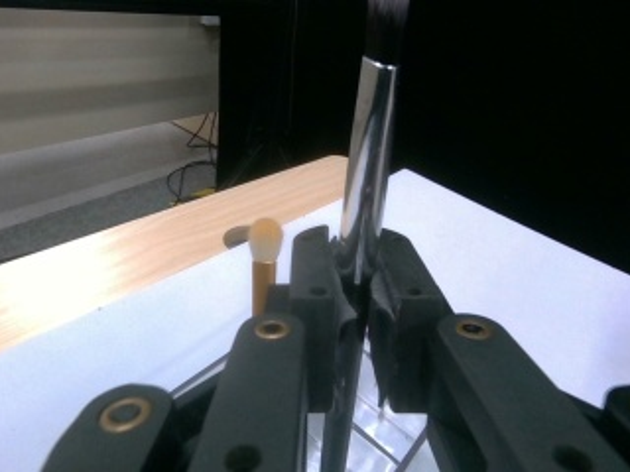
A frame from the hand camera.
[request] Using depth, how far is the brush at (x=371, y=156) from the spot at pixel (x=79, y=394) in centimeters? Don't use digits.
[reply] twenty-one centimetres
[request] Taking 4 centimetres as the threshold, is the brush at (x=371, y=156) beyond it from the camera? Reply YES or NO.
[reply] YES
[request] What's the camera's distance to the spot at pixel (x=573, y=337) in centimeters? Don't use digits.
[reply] thirty-four centimetres
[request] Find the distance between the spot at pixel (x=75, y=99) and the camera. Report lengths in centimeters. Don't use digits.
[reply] one hundred thirty centimetres
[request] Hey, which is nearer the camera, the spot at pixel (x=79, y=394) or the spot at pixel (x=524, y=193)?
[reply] the spot at pixel (x=79, y=394)
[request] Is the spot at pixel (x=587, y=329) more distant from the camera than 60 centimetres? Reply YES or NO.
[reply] NO
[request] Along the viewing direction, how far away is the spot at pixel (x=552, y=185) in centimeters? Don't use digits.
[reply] one hundred six centimetres
